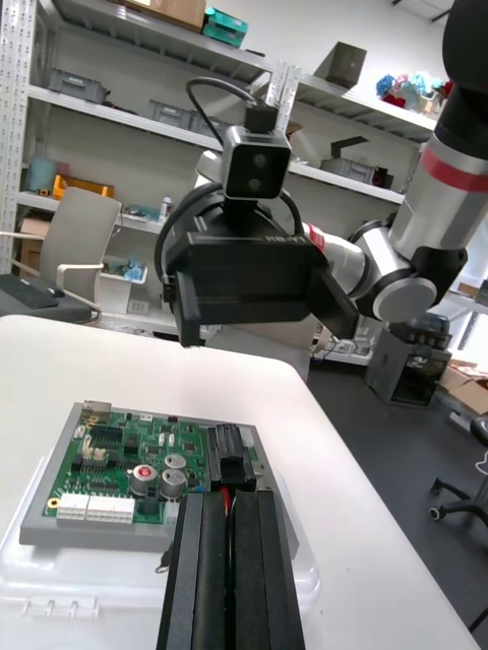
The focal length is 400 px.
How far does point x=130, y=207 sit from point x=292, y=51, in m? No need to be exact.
1.4 m
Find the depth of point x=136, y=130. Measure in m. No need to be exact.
2.5 m
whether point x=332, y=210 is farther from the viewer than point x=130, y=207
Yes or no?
Yes
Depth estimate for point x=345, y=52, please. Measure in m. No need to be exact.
2.1 m
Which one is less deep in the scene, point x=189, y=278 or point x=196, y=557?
Point x=196, y=557
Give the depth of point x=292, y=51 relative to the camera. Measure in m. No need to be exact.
2.4 m
